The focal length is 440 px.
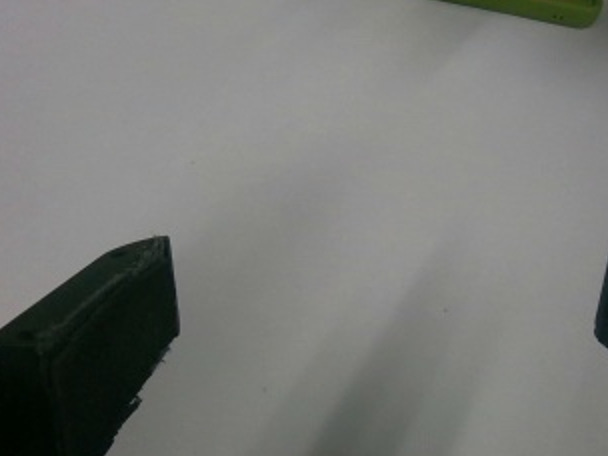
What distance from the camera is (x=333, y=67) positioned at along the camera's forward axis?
0.240 meters

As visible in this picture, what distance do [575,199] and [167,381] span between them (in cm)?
19.3

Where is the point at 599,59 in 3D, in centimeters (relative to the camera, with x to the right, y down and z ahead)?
(18.9, -10.9, 25.8)

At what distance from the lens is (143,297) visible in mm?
78

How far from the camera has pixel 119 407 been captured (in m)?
0.073

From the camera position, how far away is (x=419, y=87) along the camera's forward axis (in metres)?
0.235

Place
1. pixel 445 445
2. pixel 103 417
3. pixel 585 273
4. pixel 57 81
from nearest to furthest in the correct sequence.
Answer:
1. pixel 103 417
2. pixel 445 445
3. pixel 585 273
4. pixel 57 81

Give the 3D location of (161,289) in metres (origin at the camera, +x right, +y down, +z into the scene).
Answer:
(-0.026, 0.011, 0.084)

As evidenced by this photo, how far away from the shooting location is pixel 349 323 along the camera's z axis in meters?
0.162

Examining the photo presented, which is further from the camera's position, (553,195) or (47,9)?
(47,9)

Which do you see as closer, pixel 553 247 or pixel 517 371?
pixel 517 371

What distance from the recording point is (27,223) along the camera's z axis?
0.181 m

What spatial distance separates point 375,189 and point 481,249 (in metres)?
0.054

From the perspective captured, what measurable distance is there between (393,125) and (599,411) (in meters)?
0.152

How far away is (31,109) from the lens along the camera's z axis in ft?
0.703

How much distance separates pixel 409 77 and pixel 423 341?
151 mm

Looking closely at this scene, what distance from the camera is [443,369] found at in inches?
6.04

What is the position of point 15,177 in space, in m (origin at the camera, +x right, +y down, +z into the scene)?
(-0.120, -0.021, 0.193)

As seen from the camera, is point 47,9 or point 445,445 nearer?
point 445,445

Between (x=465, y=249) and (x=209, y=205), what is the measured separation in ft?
0.363

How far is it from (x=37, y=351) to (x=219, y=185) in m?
0.141

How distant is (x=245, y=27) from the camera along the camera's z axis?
25.6 centimetres

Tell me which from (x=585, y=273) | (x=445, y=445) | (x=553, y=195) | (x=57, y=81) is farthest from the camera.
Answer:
(x=57, y=81)
